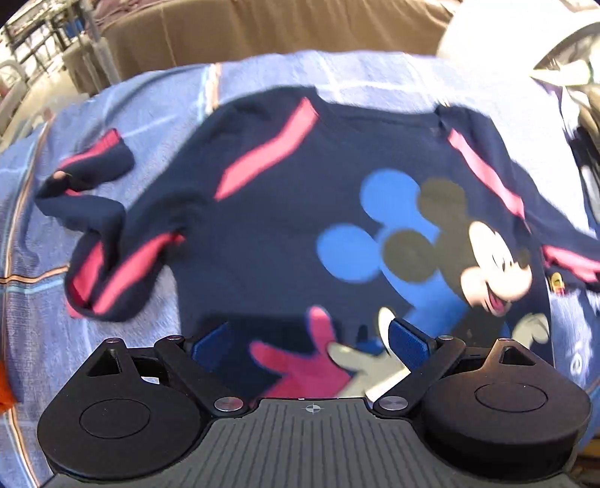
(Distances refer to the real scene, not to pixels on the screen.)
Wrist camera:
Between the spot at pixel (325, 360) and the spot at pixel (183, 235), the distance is 16.3 centimeters.
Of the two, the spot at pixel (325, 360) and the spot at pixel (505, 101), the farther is the spot at pixel (505, 101).
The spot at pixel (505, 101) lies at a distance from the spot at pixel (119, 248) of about 57.0 centimeters.
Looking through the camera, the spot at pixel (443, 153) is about 27.6 centimeters away.
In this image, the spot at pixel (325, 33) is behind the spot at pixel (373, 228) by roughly 54.6 centimeters.
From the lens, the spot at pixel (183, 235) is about 23.3 centimeters away.
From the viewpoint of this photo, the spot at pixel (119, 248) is 22.0 centimeters away.
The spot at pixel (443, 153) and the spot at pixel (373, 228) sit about 13.5 centimeters from each other.
